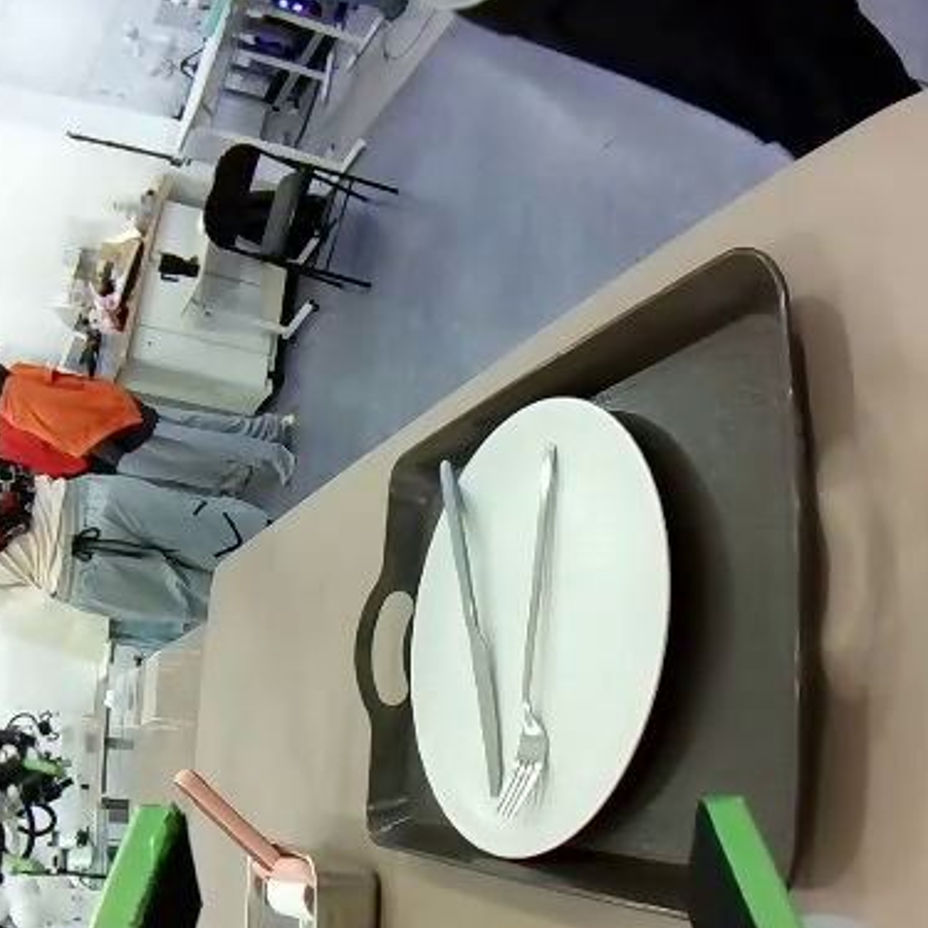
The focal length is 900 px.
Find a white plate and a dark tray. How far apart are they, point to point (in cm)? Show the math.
White plate: pixel (610, 590), depth ≈ 44.8 cm
Dark tray: pixel (696, 372), depth ≈ 43.7 cm
Difference across the image ≈ 11.9 cm
Depth difference = 44.8 - 43.7 = 1.1 cm
Total distance = √(difference across the image² + depth difference²) = √(11.9² + 1.1²) = 12.0 cm
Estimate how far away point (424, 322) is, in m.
2.94
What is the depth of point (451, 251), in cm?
284.5
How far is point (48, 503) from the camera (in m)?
1.83
